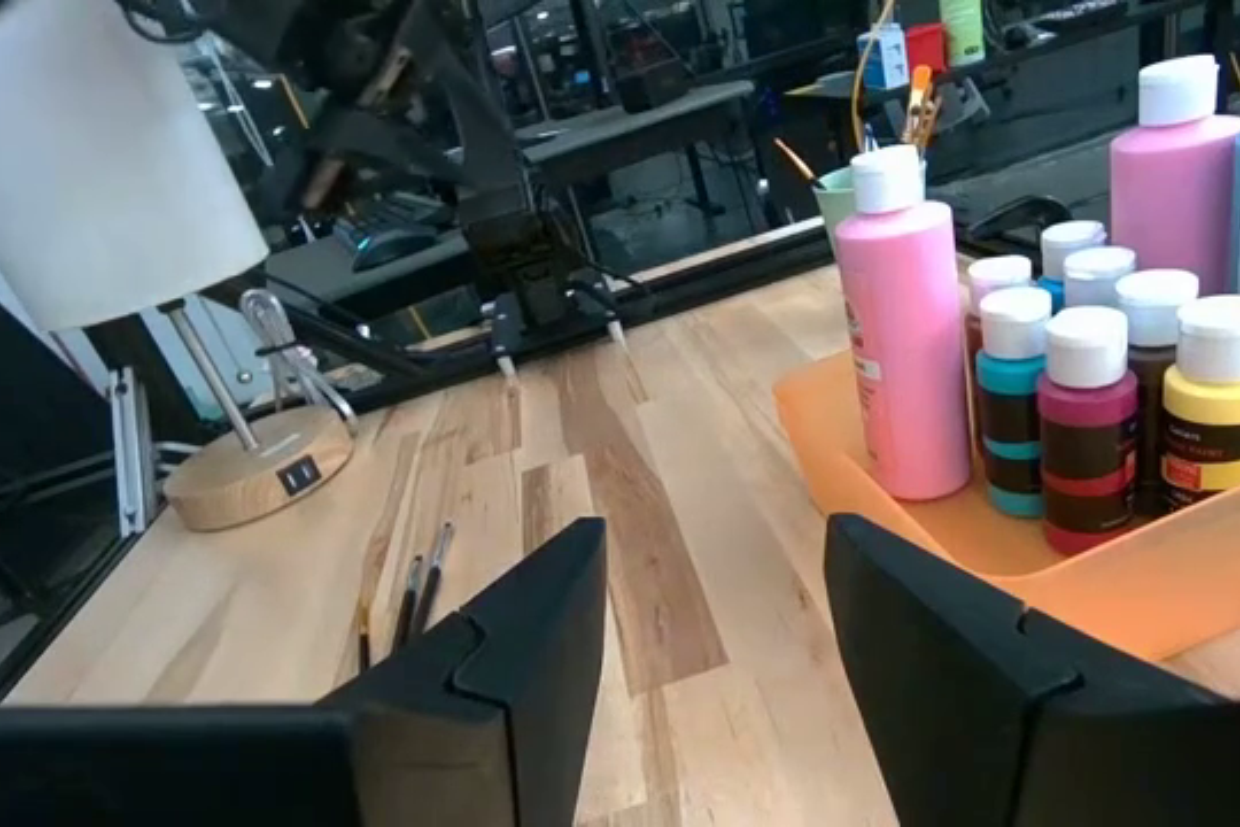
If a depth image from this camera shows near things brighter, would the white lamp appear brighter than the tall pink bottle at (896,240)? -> no
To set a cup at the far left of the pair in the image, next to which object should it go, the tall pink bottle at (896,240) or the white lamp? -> the white lamp
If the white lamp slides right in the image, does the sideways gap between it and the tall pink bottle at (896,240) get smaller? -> yes
